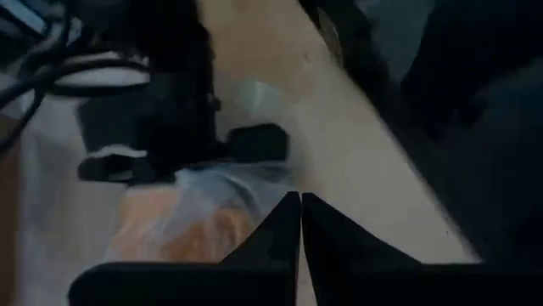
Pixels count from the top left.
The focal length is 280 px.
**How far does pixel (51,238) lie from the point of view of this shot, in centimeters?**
about 36.0 cm

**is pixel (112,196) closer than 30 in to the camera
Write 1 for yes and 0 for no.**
1

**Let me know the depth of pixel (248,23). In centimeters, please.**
about 36.1 cm

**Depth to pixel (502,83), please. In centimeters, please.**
about 19.4 cm

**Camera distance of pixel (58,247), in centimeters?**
about 34.6 cm

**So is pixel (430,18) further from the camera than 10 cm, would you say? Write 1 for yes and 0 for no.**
1

